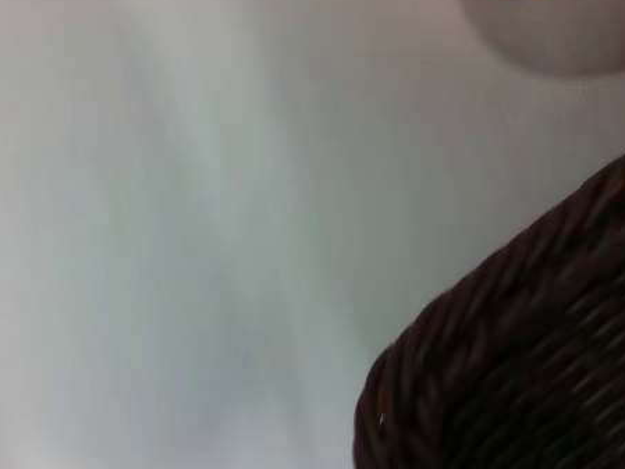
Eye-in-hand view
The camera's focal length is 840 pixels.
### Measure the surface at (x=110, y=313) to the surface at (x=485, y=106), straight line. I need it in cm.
15.8 cm

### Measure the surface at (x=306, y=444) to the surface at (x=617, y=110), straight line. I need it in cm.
17.1 cm

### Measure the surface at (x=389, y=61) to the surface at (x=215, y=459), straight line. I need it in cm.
16.0 cm

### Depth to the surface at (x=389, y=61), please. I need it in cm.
32.2 cm

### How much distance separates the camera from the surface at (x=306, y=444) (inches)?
11.5 in

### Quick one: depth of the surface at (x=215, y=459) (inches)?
11.4 in

